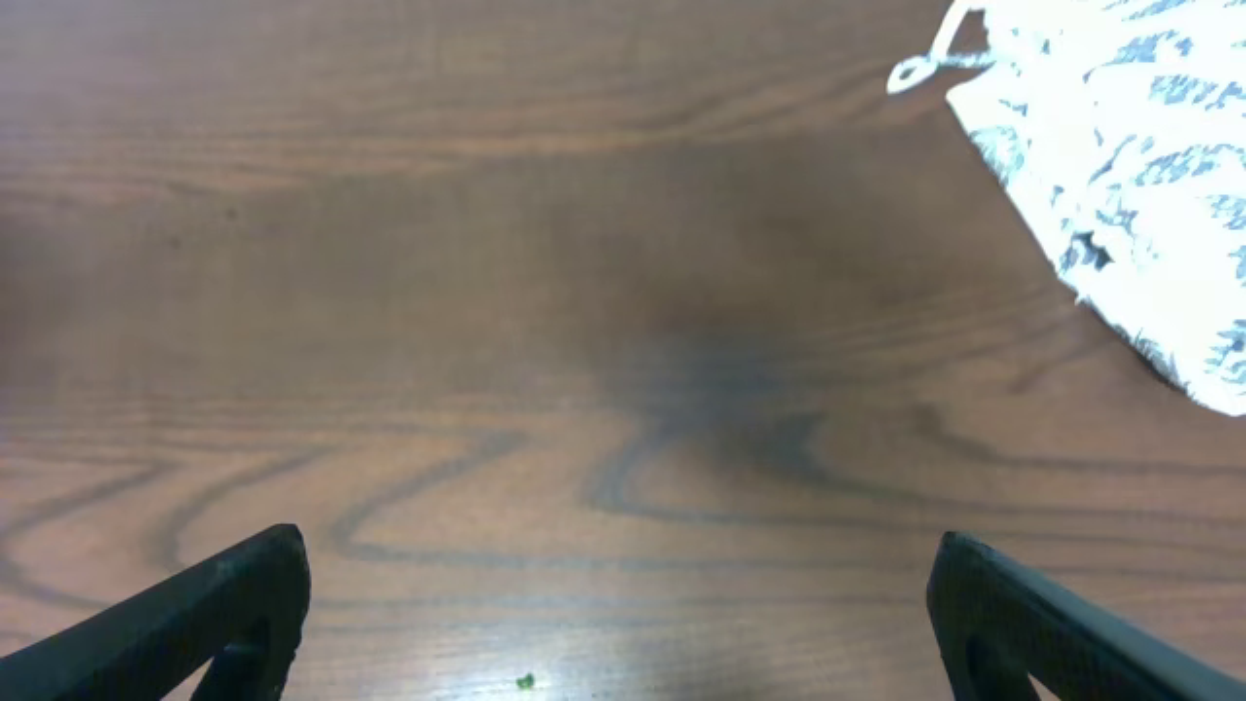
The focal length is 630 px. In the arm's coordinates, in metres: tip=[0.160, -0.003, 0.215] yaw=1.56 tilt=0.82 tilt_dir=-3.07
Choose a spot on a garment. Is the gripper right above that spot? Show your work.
Garment: at (1100, 113)
Going straight down, the gripper lands at: (661, 600)
Error right in the picture ≈ 0.251 m
Error up in the picture ≈ 0.253 m
Picture right, in the arm's axes = (cos(yaw), sin(yaw)) = (cos(1.56), sin(1.56)) = (0.011, 1.000)
Picture up, in the arm's axes = (-sin(yaw), cos(yaw)) = (-1.000, 0.011)
Move = error right · picture right + error up · picture up = 0.251 · (0.011, 1.000) + 0.253 · (-1.000, 0.011) = (-0.250, 0.254) m
Target = tip + move = (0.160, -0.003) + (-0.250, 0.254) = (-0.090, 0.251) m
Distance to move = √((-0.250)² + 0.254²) = 0.356 m
Lined up (within 0.02 m)? 0.356 ≥ 0.02, so no
